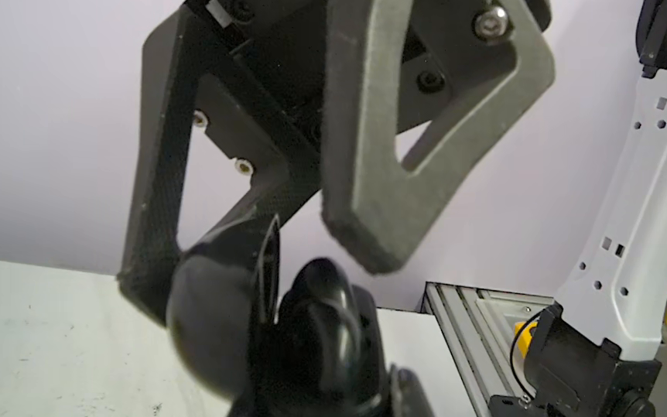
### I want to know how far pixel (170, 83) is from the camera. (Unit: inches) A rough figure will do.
5 inches from the camera.

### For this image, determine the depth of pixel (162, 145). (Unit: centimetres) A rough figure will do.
The camera is 12 centimetres from pixel (162, 145).

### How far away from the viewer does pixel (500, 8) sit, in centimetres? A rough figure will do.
It's 12 centimetres away.

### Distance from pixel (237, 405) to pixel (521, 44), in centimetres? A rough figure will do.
Best guess: 9 centimetres.

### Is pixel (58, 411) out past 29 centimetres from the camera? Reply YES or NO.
YES

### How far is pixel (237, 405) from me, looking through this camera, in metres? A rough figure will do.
Around 0.09 metres.

